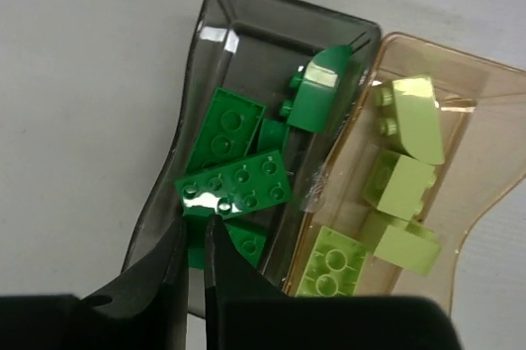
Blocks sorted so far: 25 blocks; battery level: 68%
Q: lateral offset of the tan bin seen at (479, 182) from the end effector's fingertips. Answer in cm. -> right 16 centimeters
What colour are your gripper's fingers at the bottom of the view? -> Black
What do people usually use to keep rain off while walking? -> An umbrella
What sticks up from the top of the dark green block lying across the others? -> Rows of round studs
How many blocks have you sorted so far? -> I have sorted 25 blocks so far.
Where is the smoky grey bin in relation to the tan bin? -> The smoky grey bin is next to the tan bin, on its left.
